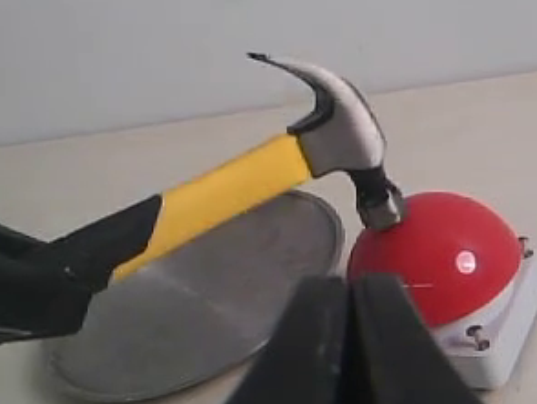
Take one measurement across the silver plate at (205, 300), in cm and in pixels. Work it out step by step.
Actual size ≈ 19.0 cm
Edges: (60, 387), (342, 232)
Apparent size = √((342 - 60)² + (387 - 232)²) = 322 px
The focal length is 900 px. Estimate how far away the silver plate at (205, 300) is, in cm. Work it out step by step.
Depth = focal length × actual size / apparent size = 900 × 19.0 / 322 = 53.1 cm
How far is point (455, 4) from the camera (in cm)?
73.7
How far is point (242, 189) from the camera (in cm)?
43.2
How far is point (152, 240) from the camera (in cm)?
40.6
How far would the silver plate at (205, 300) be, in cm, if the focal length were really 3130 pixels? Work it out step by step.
Depth = focal length × actual size / apparent size = 3130 × 19.0 / 322 = 184.7 cm
